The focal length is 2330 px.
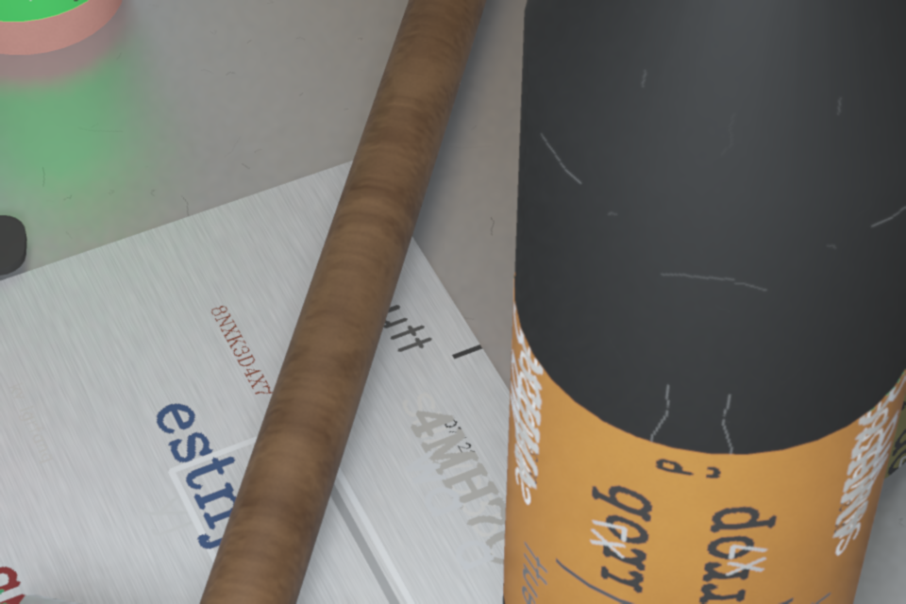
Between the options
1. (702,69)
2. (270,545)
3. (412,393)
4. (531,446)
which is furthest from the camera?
(412,393)

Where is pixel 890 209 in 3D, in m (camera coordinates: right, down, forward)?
(0.081, -0.017, 0.430)

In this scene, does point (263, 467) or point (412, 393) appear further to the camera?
point (412, 393)

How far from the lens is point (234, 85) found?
767 mm

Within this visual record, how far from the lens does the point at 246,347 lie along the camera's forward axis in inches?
27.33

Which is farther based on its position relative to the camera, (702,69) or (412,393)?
(412,393)

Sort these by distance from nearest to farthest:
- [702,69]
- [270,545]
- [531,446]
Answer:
[702,69]
[531,446]
[270,545]

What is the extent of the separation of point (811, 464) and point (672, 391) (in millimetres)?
41

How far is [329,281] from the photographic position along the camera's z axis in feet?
2.226

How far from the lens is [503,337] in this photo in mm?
698

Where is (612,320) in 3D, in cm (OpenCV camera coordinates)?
(3.1, 0.4, 45.7)

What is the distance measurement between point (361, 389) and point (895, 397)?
20.9cm

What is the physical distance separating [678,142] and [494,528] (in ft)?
0.834

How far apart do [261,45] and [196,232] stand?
8.6 cm

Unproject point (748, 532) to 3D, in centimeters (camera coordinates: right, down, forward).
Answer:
(6.3, 4.9, 49.9)

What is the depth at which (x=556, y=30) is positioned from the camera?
43.3 cm

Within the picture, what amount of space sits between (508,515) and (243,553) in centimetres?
9.0

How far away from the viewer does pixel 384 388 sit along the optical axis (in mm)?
684

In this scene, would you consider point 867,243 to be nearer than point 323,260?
Yes

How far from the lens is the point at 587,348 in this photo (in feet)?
1.542

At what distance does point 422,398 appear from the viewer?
68.2cm

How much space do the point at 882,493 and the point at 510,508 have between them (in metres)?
0.152

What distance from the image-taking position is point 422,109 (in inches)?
28.54
